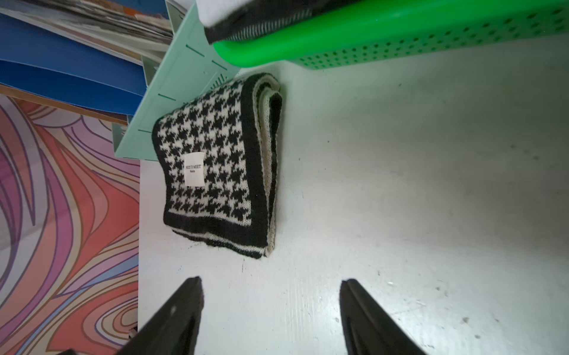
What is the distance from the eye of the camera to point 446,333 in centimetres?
14.2

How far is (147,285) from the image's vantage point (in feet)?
1.488

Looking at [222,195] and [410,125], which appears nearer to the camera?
[410,125]

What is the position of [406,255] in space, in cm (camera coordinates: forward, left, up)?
(15.8, -10.4, -5.8)

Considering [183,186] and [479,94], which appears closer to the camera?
[479,94]

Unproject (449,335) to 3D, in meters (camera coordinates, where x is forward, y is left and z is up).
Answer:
(0.140, -0.122, -0.104)

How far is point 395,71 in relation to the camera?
0.561ft

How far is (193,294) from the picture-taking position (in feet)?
0.272

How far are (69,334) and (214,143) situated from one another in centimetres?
56.0

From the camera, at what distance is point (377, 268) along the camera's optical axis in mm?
171

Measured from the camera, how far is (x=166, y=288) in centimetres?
39.7

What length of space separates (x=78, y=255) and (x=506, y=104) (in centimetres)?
71.9

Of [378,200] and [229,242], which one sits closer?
[378,200]

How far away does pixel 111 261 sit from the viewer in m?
0.498

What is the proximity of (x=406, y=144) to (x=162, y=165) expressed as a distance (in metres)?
0.316

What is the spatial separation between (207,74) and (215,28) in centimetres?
16.3

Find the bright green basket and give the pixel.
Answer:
(400,33)

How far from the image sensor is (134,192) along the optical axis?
21.46 inches
